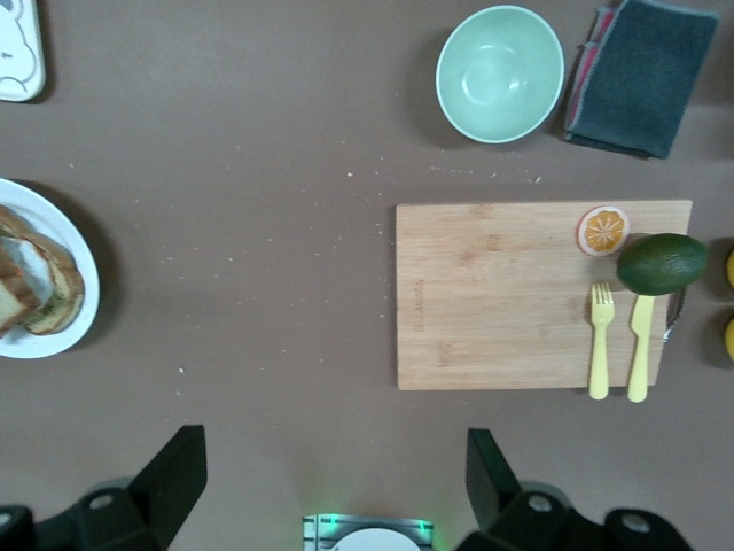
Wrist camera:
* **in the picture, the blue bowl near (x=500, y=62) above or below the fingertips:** above
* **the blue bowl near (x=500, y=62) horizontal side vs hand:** right
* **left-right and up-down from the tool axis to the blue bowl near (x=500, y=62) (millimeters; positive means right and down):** [146, -243]
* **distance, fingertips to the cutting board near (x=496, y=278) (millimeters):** 394
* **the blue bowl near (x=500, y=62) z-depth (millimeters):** 447
